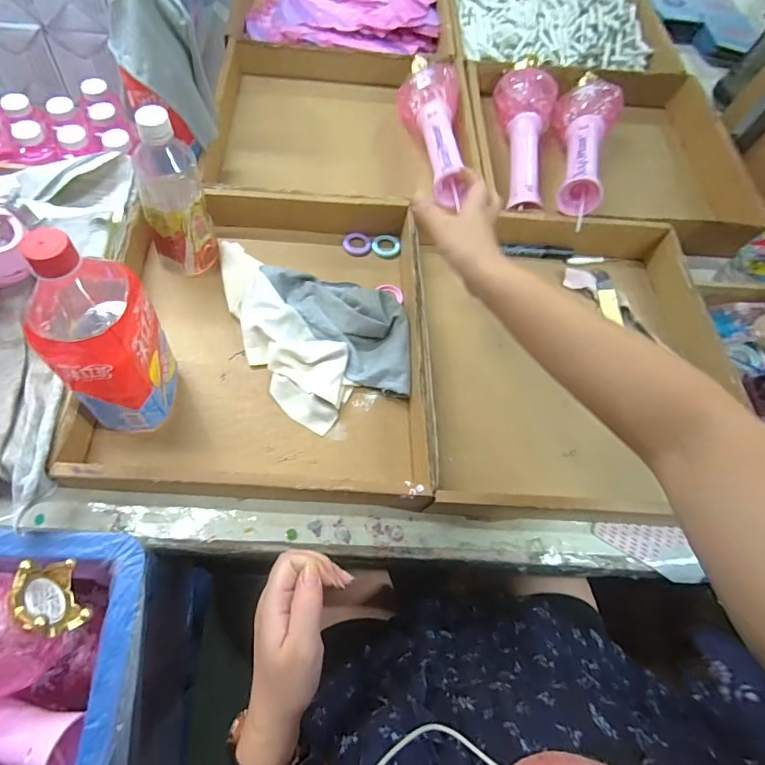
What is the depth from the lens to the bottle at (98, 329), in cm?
37.5
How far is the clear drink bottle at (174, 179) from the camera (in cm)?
48.8
